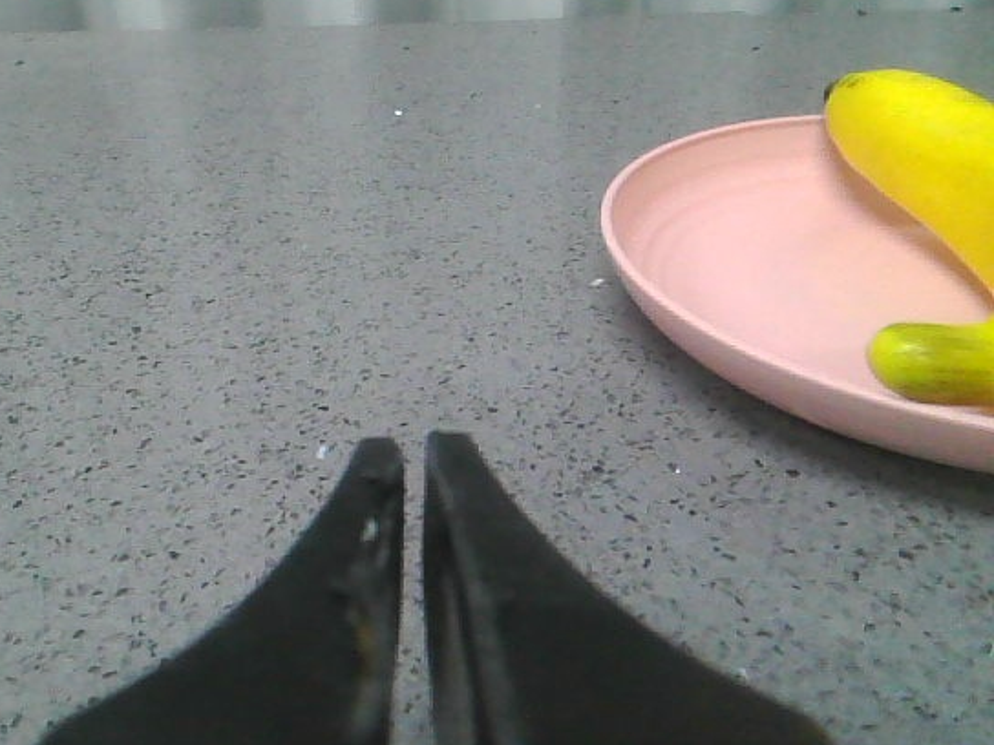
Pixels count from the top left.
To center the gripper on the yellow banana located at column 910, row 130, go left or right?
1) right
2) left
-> 1
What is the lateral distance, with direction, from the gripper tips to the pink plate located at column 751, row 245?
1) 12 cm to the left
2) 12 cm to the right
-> 2
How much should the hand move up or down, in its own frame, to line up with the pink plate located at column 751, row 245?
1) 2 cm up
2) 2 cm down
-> 2
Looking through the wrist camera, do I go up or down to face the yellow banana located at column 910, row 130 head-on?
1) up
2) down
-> 1
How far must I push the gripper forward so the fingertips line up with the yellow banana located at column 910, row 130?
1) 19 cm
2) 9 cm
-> 1
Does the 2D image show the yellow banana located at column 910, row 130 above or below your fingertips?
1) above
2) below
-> 1
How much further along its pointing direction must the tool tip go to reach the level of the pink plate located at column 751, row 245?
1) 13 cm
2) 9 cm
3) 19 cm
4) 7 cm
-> 3
